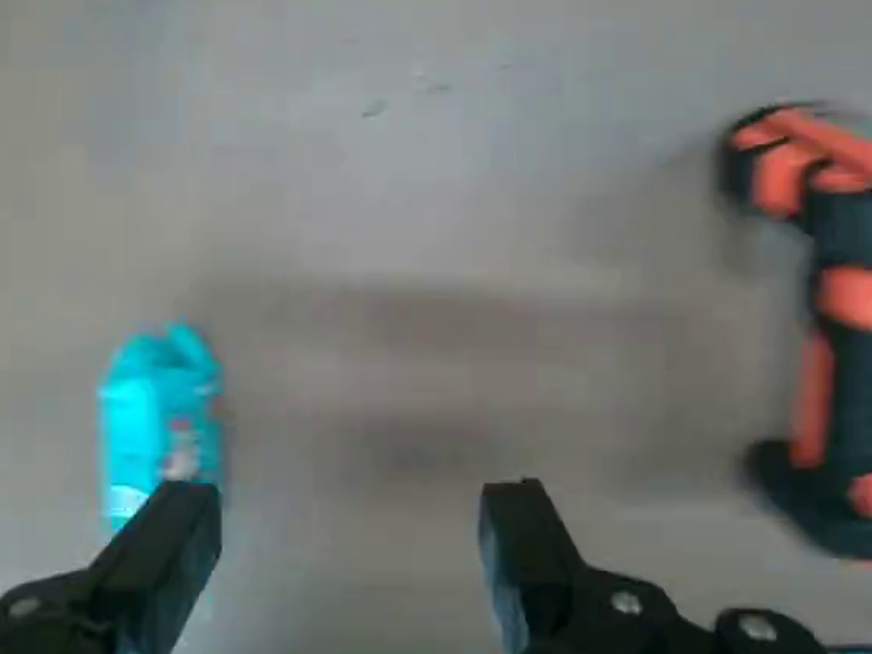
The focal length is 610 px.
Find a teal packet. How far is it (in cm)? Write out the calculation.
Pixel: (162, 385)
Endpoints: (101, 429), (220, 425)
Apparent size = sqrt((220 - 101)**2 + (429 - 425)**2) = 119 px
True size ~ 5.8 cm
Depth = focal length * true size / apparent size = 610 * 5.8 / 119 = 29.7 cm
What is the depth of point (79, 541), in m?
0.33
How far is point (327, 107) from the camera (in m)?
0.29
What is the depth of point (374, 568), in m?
0.33
